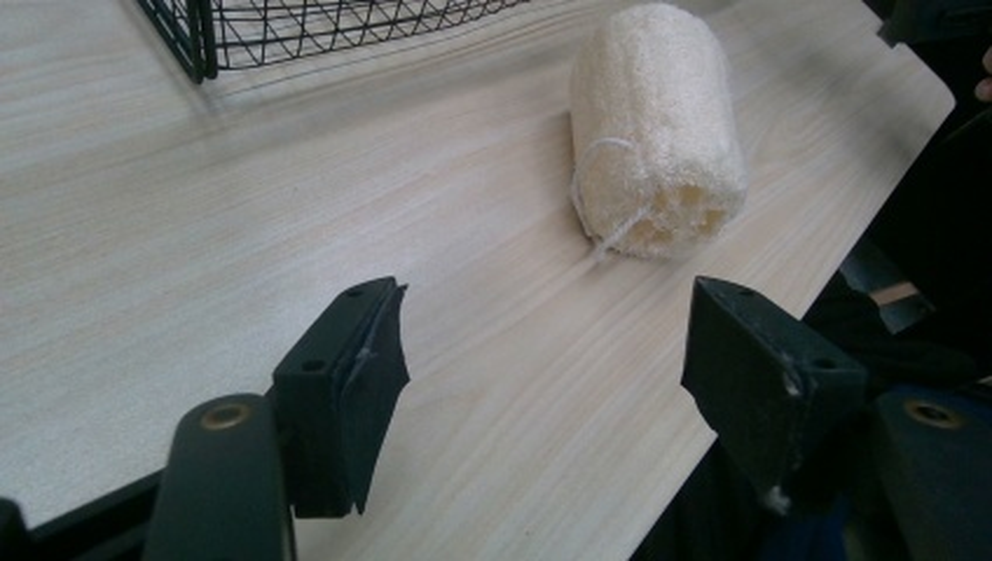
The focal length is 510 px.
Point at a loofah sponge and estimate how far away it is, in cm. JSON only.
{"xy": [658, 183], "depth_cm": 16.9}
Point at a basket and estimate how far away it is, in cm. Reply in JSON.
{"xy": [270, 29], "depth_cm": 19.4}
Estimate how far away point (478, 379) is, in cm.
16.8
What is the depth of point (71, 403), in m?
0.124
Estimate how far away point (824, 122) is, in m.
0.348
